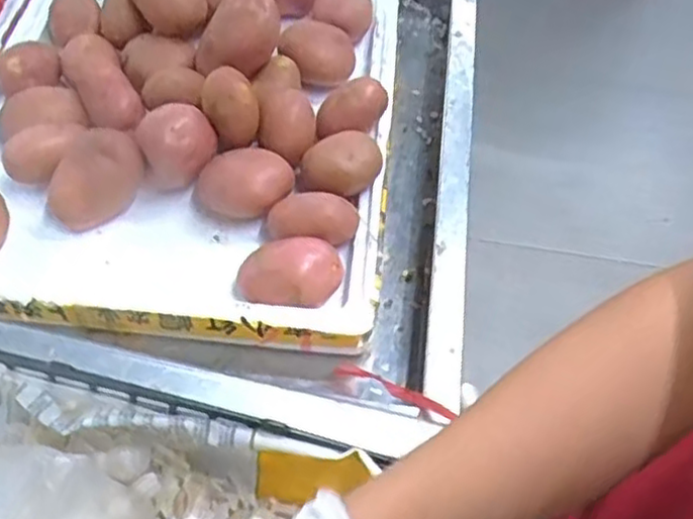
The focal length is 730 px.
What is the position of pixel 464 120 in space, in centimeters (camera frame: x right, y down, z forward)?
(13.9, -16.4, 86.3)

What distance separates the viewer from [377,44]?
1021 millimetres

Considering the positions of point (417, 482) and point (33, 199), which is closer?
point (417, 482)

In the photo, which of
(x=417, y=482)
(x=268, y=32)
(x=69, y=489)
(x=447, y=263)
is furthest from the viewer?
(x=268, y=32)

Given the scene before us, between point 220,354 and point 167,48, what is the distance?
427mm

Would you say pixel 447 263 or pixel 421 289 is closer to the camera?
pixel 447 263

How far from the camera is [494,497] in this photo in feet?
1.06

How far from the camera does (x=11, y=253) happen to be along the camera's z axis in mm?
769

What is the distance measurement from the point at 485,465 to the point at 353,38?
2.574 ft

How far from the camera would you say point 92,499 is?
16.02 inches

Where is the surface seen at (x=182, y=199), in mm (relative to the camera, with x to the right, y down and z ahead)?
(-182, -67, 813)

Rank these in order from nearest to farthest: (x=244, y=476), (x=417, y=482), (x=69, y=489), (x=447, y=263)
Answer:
(x=417, y=482)
(x=69, y=489)
(x=244, y=476)
(x=447, y=263)

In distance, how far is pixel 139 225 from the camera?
0.79m

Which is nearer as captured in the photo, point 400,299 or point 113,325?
point 113,325

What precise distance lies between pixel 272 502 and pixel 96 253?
1.286 feet

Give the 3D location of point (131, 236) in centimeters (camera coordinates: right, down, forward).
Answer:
(-22.9, -2.4, 77.9)

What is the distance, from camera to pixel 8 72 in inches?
33.12

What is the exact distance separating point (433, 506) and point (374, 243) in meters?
0.44

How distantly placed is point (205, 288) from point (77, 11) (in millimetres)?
467

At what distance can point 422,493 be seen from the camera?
1.032 feet

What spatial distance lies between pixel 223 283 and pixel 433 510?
0.47 m

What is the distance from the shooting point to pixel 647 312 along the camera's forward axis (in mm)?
326

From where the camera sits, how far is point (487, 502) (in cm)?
32.2
